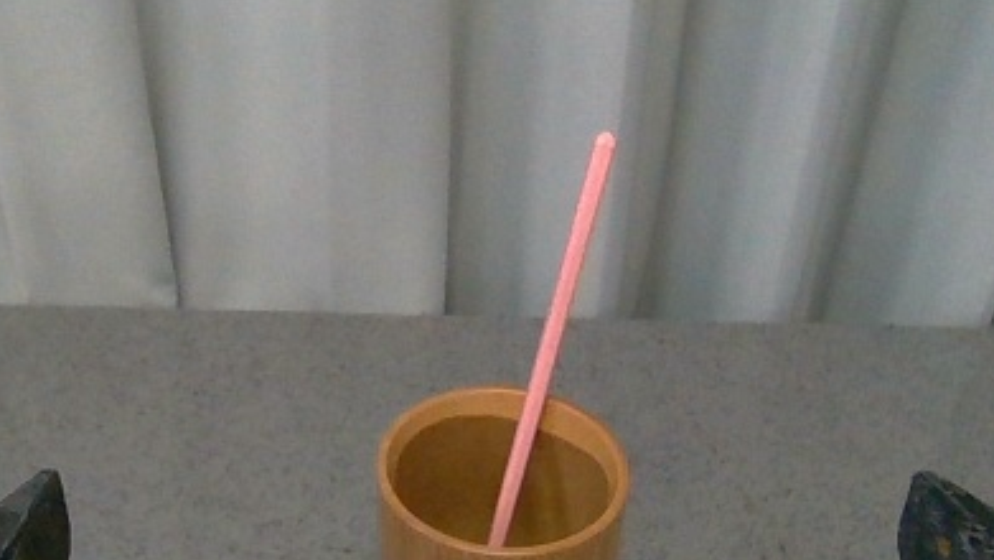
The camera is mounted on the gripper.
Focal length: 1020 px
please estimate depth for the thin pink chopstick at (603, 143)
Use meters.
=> It's roughly 0.348 m from the lens.
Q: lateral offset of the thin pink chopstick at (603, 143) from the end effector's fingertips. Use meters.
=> About 0.067 m right.
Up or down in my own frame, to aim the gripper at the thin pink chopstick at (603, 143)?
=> Go down.
